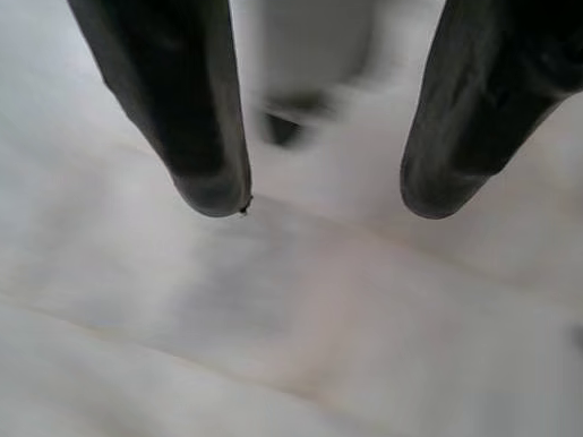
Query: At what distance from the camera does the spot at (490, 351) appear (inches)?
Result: around 25.8 in
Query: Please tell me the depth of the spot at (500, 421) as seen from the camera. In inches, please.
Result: around 26.0 in
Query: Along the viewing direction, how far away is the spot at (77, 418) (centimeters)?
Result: around 69.8 cm
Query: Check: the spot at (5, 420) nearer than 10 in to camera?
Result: no
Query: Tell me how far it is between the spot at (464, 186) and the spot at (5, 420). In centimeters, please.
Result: around 85.2 cm
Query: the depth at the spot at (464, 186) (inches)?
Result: around 3.2 in
